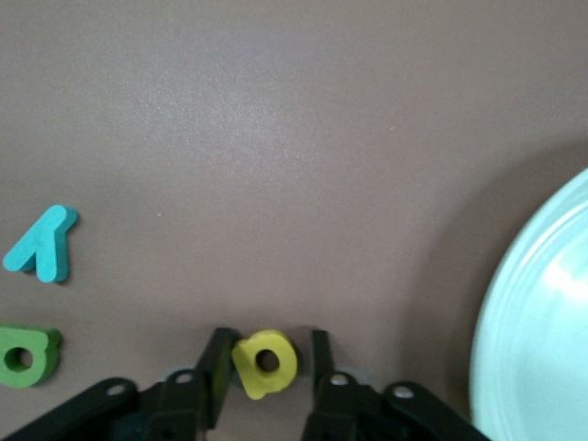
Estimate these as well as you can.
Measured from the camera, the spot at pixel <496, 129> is 6.3 inches away.
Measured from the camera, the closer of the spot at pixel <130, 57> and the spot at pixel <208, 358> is the spot at pixel <208, 358>.
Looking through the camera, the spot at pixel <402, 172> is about 6.3 inches away.
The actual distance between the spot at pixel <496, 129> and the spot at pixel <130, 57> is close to 6.6 inches.
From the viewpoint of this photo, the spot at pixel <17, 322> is 6.3 inches away.
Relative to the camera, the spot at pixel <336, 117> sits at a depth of 6.4 inches.
